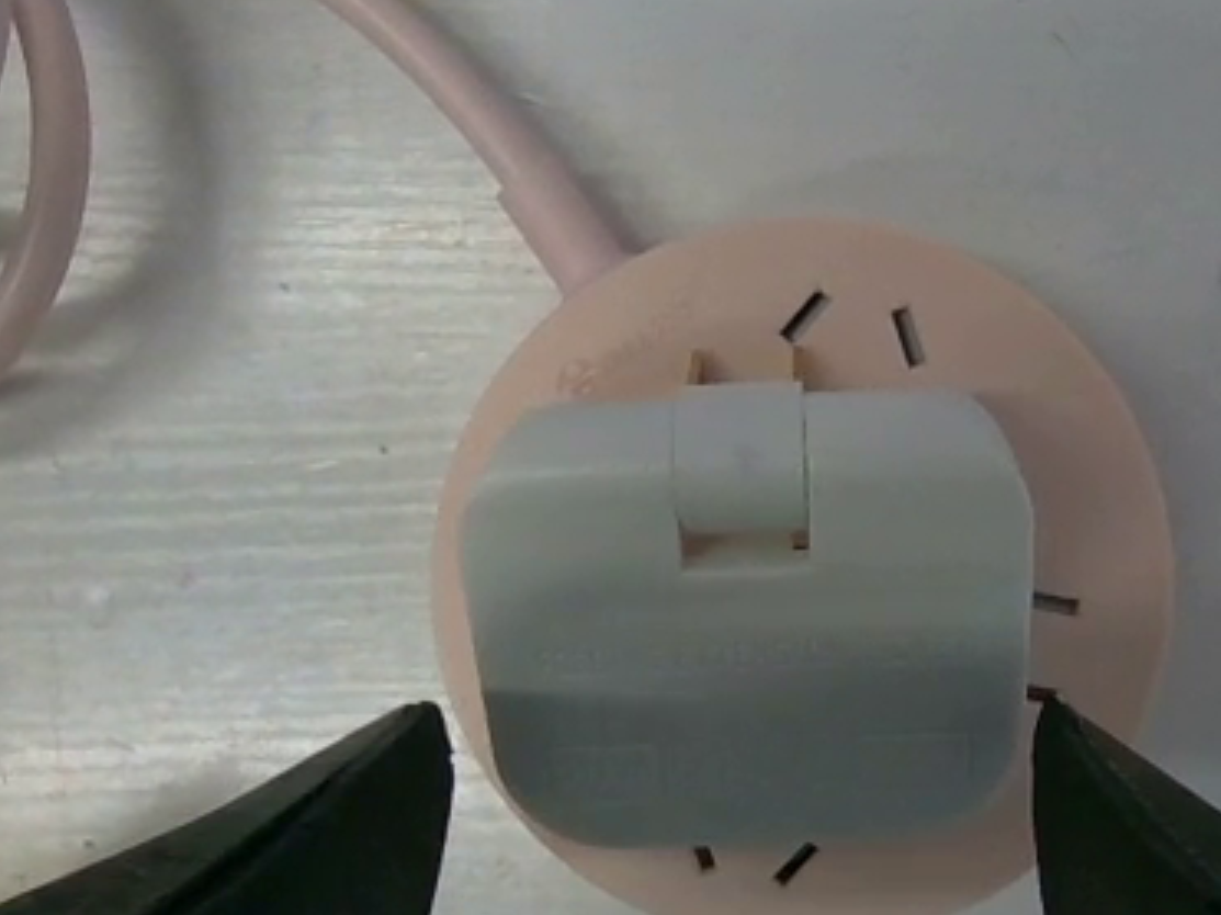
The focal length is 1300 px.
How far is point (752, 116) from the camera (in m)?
0.189
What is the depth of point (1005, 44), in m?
0.187
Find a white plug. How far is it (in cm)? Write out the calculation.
Position in the image: (748, 594)
Edges: (472, 632), (1027, 596)
Span in the image = √((1027 - 472)² + (632 - 596)²) = 556 px
True span ≈ 6.2 cm
Distance = focal length × true span / span in the image = 1300 × 6.2 / 556 = 14.5 cm
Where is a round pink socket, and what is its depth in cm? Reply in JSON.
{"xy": [880, 307], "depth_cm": 16.5}
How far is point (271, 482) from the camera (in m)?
0.199
